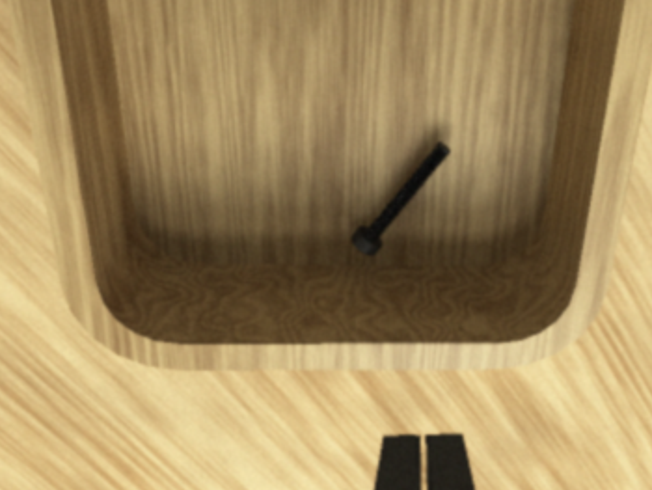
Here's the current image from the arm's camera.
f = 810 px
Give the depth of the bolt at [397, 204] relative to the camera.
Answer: Estimated at 192 mm.
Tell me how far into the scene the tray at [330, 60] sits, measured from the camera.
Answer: It's 181 mm away.
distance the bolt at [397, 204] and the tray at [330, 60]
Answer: Looks like 37 mm.
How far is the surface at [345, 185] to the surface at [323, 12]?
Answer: 42 mm
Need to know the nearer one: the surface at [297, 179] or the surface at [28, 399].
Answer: The surface at [297, 179], by the look of it.
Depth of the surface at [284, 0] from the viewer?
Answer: It's about 174 mm away.
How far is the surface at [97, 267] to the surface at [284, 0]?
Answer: Approximately 69 mm.
